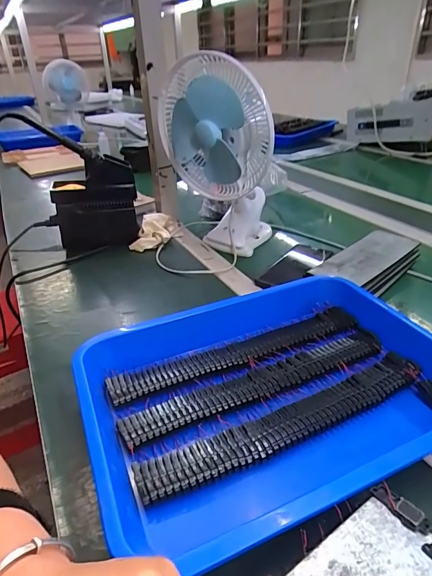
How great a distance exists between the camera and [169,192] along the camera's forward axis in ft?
2.72

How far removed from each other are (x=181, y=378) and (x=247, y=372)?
0.07m

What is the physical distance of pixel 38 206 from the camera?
3.496 feet

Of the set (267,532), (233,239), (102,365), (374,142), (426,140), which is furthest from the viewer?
(374,142)

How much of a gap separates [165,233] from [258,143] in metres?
0.25

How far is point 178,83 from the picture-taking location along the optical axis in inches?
25.03

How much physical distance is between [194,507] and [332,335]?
0.26 meters

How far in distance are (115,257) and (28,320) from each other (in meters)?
0.22

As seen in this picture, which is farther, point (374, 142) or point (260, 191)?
point (374, 142)

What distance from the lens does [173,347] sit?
468mm

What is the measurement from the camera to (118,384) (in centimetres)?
40.9

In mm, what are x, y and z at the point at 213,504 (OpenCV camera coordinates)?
(-2, 175, 313)

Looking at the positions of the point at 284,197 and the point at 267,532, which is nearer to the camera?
the point at 267,532

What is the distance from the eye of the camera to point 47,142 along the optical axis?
1748 millimetres

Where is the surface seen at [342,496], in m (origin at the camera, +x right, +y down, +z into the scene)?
(0.089, 0.146, 0.272)

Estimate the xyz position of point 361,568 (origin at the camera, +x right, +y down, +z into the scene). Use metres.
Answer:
(0.090, 0.173, 0.238)

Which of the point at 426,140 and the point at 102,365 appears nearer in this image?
the point at 102,365

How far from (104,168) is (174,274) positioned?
25.5cm

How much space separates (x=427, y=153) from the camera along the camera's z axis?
4.153 feet

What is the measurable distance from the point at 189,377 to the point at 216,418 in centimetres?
6.6

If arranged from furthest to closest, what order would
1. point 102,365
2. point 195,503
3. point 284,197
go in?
point 284,197, point 102,365, point 195,503

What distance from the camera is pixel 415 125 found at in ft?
4.09

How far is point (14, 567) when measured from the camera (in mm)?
182
